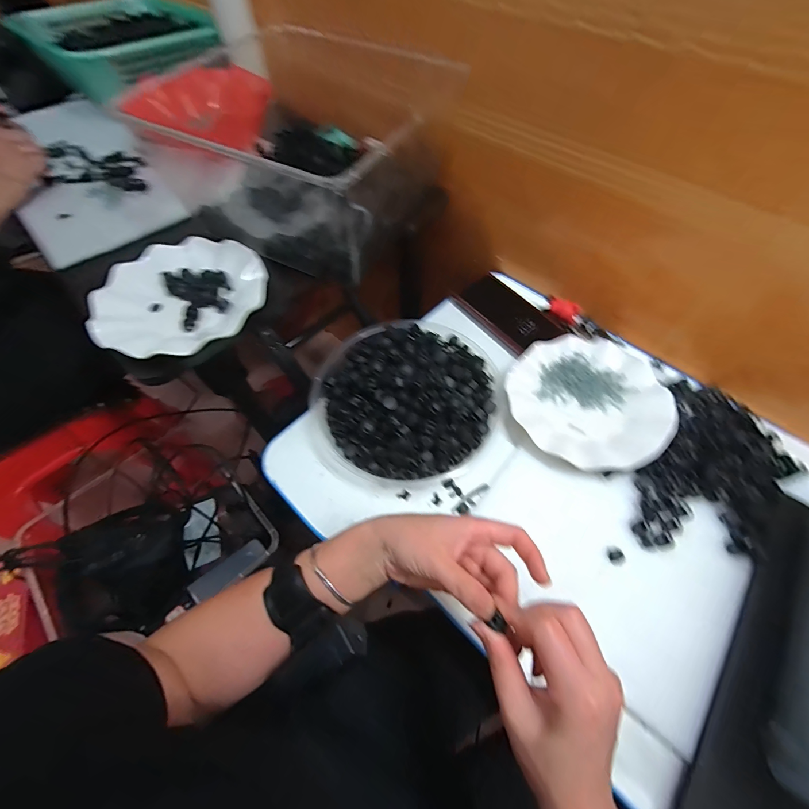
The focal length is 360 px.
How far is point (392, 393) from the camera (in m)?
0.420
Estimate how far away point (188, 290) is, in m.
0.411
